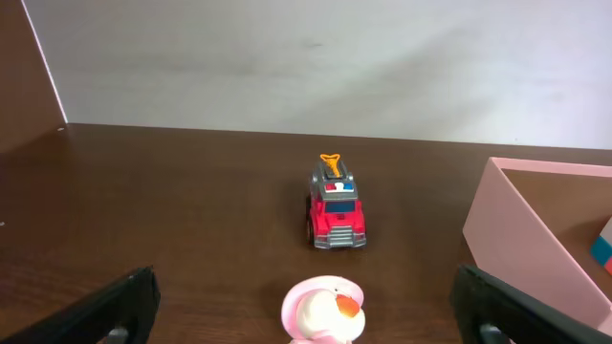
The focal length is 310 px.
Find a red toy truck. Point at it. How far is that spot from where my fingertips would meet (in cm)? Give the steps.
Where the fingertips would meet: at (303, 282), depth ≈ 9.5 cm
Red toy truck: at (337, 224), depth ≈ 33.4 cm
Ahead = object depth - fingertip depth = 33.4 - 9.5 = 23.9 cm
Right of the fingertips ≈ 3.3 cm
Down from the fingertips ≈ 2.1 cm
Total distance = √(ahead² + right² + down²) = √(23.9² + 3.3² + 2.1²) = 24.2 cm
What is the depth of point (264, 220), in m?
0.39
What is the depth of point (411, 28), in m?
0.52
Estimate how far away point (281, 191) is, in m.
0.45
